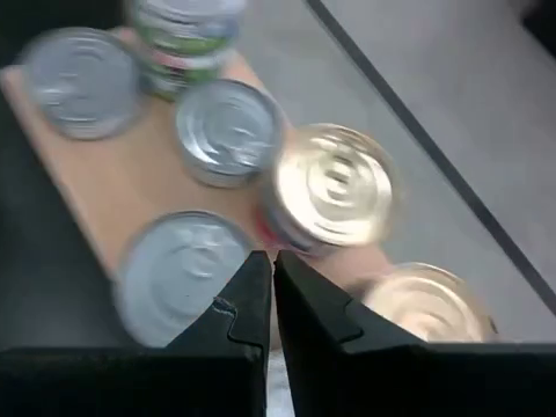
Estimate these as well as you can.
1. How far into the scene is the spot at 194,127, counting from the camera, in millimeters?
281 mm
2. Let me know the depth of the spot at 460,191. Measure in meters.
1.588 m
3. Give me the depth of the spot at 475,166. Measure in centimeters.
165.5 cm
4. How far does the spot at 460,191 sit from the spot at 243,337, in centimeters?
169.8 cm
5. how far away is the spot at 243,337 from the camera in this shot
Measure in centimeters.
6.1 cm
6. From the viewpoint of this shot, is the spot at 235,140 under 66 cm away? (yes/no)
Yes
